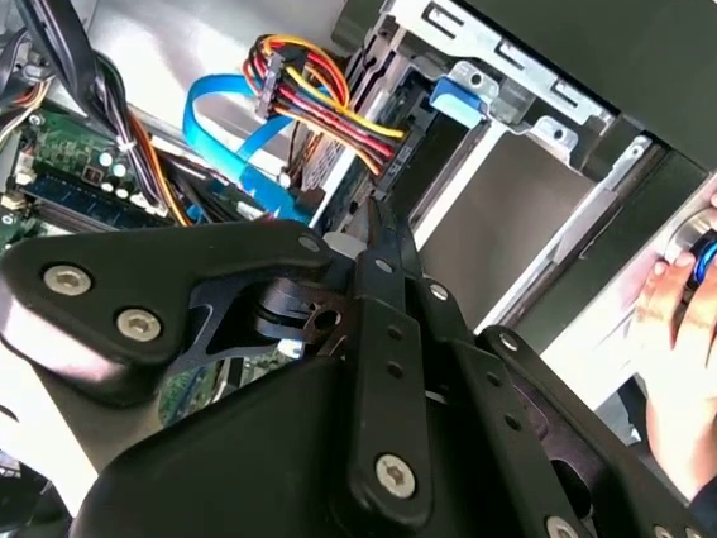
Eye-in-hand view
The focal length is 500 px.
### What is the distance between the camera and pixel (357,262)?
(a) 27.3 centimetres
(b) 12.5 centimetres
b

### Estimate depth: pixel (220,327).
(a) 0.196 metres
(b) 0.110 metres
b

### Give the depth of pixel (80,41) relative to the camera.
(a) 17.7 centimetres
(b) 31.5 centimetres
a

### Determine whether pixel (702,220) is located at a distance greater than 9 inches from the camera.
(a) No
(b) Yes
b

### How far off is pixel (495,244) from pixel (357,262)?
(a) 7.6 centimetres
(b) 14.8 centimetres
b

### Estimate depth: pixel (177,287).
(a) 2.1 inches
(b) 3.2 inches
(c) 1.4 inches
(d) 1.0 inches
b

